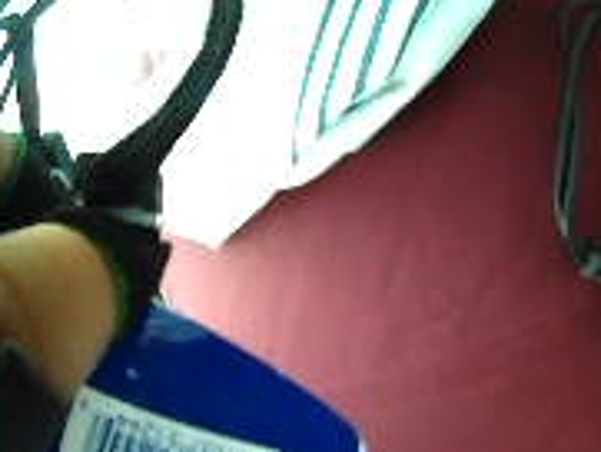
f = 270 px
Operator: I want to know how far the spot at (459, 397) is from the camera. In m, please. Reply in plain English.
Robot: The spot at (459, 397) appears at a camera distance of 0.103 meters.
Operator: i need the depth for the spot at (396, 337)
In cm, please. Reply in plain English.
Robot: Looking through the camera, the spot at (396, 337) is about 13.0 centimeters away.
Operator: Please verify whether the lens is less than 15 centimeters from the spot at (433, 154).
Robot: Yes
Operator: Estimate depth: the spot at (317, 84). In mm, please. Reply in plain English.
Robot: The depth of the spot at (317, 84) is 105 millimeters.
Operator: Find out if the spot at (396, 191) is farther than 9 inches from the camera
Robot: No
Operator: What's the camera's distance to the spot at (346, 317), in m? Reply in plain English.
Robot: From the viewpoint of this photo, the spot at (346, 317) is 0.154 meters away.
